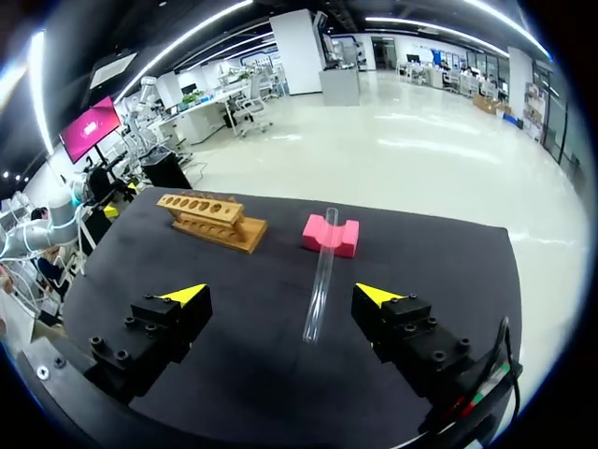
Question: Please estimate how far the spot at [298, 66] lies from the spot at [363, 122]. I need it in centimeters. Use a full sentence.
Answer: The Euclidean distance from the spot at [298, 66] to the spot at [363, 122] measures 272.9 centimeters.

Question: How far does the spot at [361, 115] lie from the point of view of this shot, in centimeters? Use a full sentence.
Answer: The spot at [361, 115] sits 274.8 centimeters from the camera.

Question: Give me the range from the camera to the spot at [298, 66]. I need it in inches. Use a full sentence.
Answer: The camera is separated from the spot at [298, 66] by 149.7 inches.

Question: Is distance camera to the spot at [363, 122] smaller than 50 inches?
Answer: nope

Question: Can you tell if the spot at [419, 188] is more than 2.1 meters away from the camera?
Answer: nope

